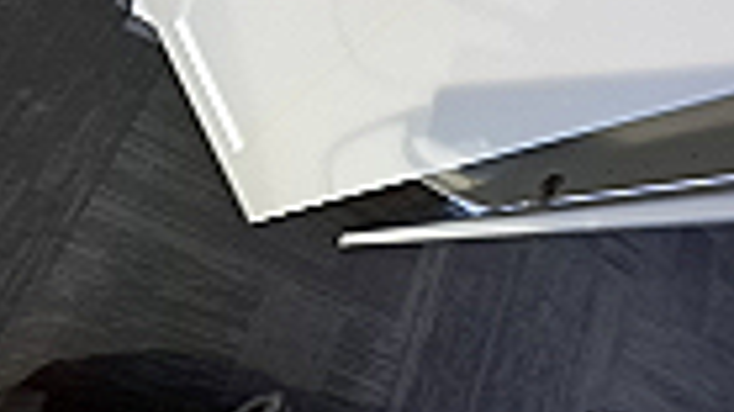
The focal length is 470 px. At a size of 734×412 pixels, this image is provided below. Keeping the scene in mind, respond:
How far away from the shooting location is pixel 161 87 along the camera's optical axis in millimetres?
764

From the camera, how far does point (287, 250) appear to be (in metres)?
0.841

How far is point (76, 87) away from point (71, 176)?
13.9cm

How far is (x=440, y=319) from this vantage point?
3.237 feet

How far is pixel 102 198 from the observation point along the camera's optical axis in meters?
0.704

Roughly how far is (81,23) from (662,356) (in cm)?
156.6

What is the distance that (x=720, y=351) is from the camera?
1.480m

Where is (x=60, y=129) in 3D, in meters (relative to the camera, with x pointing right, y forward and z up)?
(-0.457, 0.684, 0.115)

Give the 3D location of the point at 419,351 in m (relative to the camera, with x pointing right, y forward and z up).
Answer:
(0.106, 0.953, -0.293)

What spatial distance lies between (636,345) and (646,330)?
64 mm

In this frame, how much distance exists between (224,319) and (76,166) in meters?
0.330

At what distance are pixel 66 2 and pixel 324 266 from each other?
23.41 inches

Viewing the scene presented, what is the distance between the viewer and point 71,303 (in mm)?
667

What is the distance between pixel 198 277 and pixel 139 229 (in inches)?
4.65

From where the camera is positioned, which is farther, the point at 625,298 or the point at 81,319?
the point at 625,298

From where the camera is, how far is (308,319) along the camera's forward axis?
0.846 meters

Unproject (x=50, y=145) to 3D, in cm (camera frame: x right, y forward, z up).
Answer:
(-46.8, 67.5, 9.0)

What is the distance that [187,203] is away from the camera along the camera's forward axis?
76.4 centimetres

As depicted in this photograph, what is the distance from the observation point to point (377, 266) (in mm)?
926

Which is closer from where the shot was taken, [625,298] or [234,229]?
[234,229]

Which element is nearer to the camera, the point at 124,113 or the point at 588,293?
the point at 124,113
